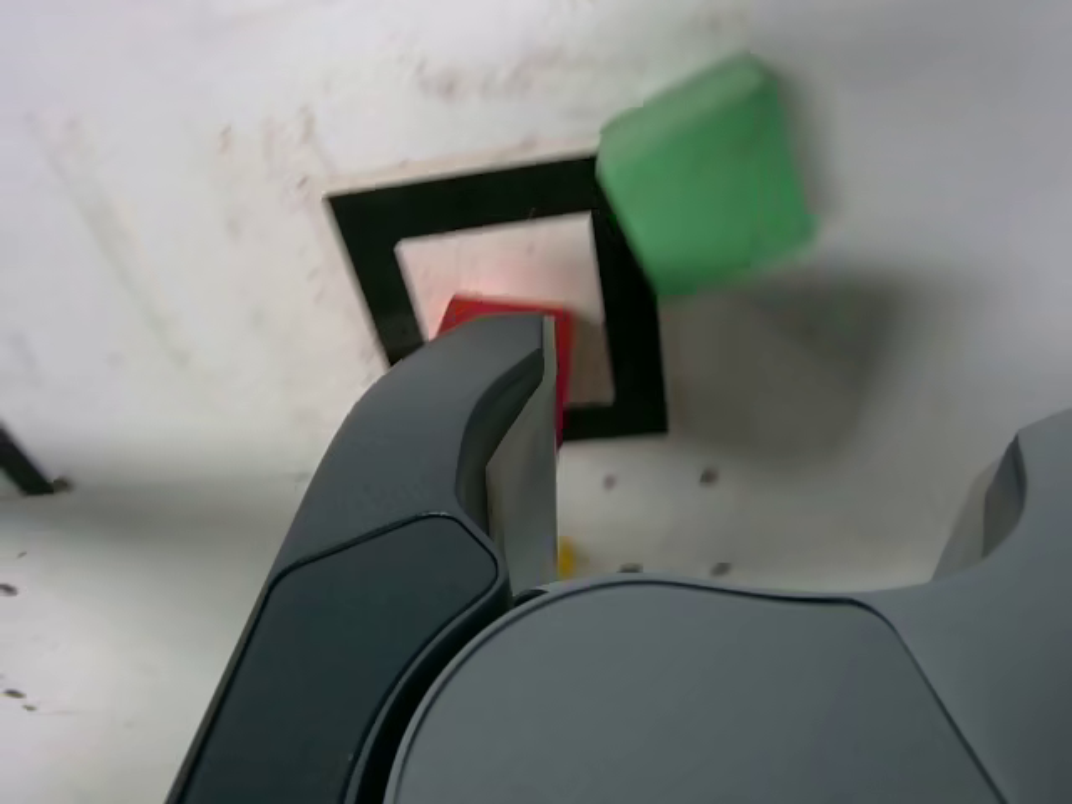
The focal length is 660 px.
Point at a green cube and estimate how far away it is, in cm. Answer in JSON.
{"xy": [694, 166], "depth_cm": 14.6}
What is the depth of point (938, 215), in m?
0.182
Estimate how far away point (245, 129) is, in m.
0.186
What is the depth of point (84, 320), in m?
0.232
